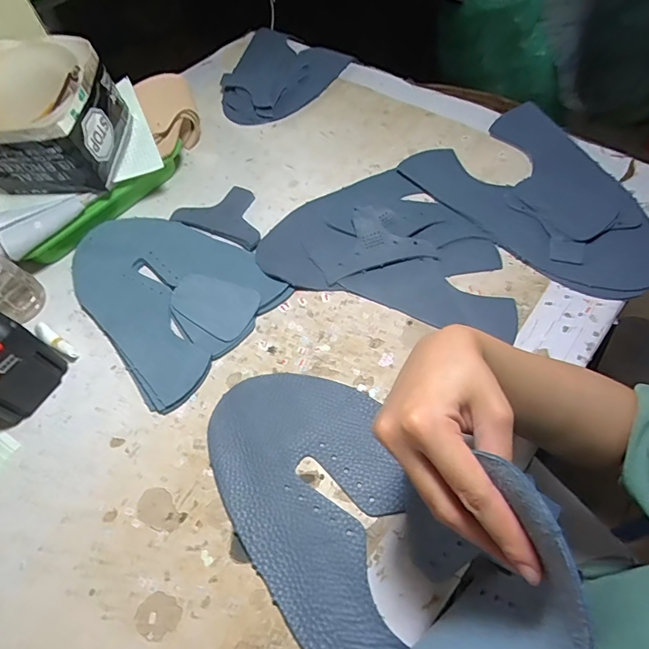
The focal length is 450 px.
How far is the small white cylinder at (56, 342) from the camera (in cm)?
47.1
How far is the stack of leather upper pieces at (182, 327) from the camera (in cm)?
49.3
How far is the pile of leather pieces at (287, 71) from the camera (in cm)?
70.6
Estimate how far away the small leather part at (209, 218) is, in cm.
54.7
